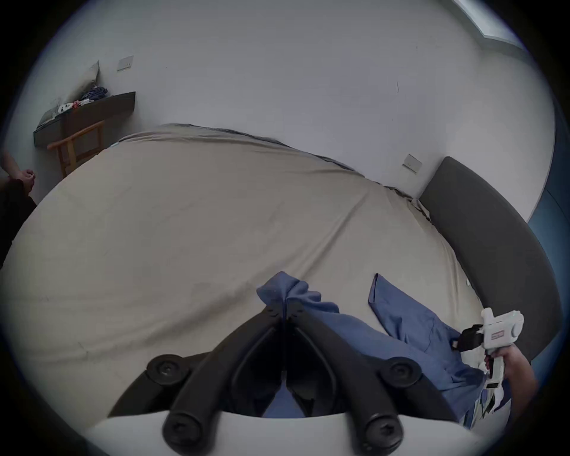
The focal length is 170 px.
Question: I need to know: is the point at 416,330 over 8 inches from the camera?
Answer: yes

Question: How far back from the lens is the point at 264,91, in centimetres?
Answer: Its depth is about 71 centimetres.

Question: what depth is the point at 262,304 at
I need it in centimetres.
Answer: 24 centimetres.

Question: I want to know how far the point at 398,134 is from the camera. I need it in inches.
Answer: Maybe 32 inches.

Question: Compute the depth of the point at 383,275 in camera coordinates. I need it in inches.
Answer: Close to 14 inches.

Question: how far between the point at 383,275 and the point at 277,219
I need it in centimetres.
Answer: 29 centimetres or so.

